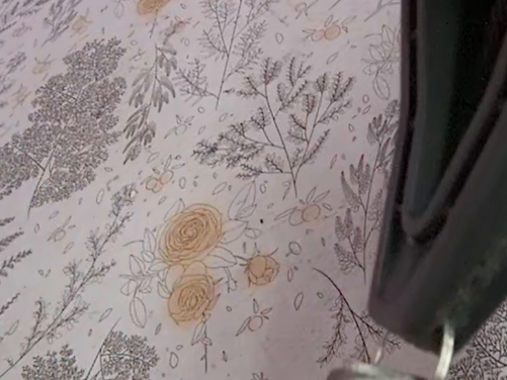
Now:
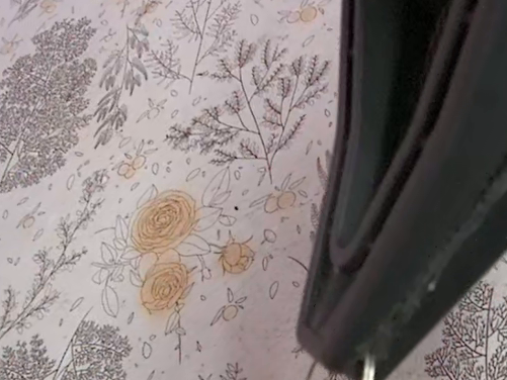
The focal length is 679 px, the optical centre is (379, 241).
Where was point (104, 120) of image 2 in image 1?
[133, 137]
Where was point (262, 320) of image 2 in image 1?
[288, 331]
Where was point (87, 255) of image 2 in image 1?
[116, 267]
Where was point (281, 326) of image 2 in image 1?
[306, 337]
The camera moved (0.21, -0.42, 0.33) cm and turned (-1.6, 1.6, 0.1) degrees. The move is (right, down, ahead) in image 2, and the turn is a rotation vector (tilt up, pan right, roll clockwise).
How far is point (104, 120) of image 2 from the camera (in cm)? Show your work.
Same point in image 1: (133, 137)
Lens distortion: small, but non-square pixels can throw off triangulation
Depth ≈ 43.5 cm
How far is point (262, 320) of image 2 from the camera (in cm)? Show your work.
Same point in image 1: (288, 331)
Lens distortion: small, but non-square pixels can throw off triangulation
Depth ≈ 32.2 cm
